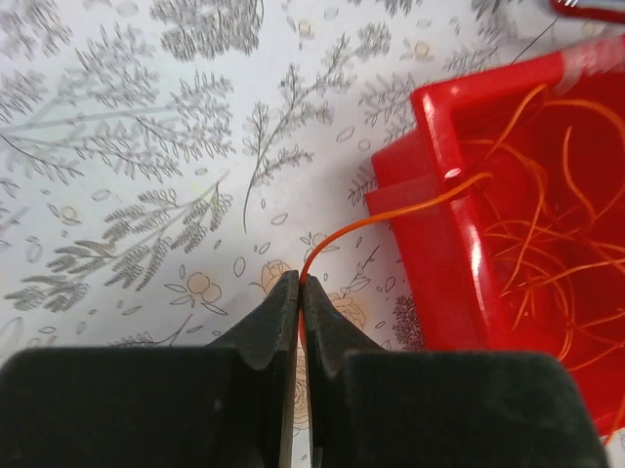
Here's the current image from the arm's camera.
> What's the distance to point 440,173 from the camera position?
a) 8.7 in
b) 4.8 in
b
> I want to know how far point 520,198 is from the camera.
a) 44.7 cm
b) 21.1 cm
b
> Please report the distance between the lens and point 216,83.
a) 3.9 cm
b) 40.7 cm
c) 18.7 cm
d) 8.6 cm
c
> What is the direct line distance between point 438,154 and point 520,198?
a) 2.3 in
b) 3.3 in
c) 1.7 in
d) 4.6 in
d
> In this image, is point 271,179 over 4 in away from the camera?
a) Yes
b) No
a
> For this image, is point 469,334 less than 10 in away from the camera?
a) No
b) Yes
b
